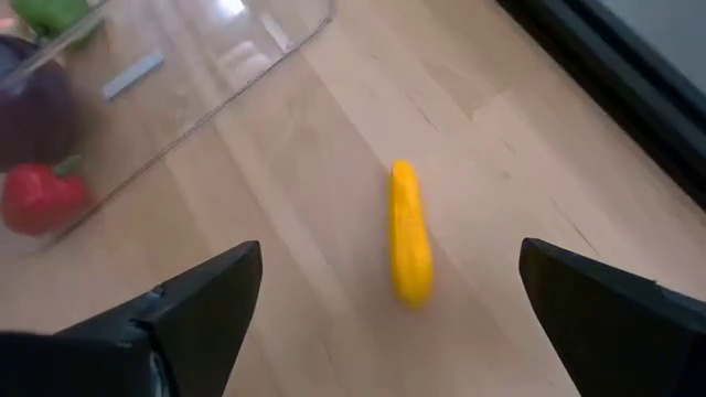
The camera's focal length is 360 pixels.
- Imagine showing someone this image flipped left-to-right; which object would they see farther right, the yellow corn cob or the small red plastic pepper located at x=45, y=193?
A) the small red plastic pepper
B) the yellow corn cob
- A
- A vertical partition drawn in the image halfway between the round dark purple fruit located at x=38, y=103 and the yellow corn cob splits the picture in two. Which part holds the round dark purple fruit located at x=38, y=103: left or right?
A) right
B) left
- B
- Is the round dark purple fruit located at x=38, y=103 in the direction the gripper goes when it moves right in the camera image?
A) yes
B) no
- B
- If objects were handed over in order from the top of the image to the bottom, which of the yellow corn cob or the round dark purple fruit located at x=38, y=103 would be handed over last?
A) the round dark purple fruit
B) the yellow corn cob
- B
